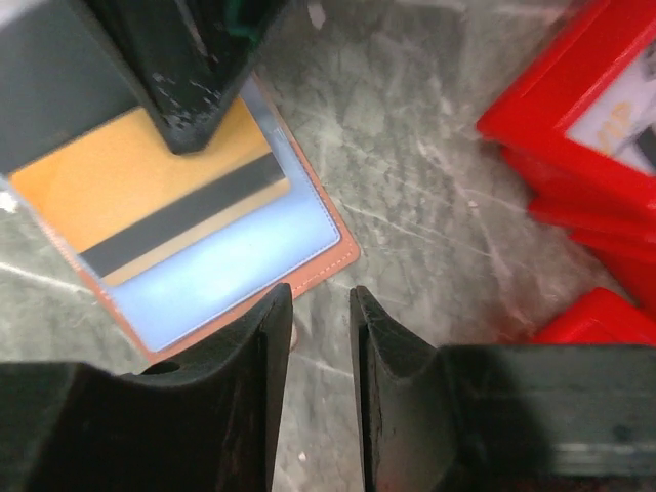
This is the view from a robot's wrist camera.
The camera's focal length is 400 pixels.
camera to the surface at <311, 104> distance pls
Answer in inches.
approximately 6.6 inches
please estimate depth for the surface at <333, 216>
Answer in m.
approximately 0.178 metres
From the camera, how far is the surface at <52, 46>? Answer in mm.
approximately 129 millimetres
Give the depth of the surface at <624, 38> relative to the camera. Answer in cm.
approximately 13.8 centimetres
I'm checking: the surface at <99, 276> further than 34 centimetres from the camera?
no
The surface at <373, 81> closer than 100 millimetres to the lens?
no
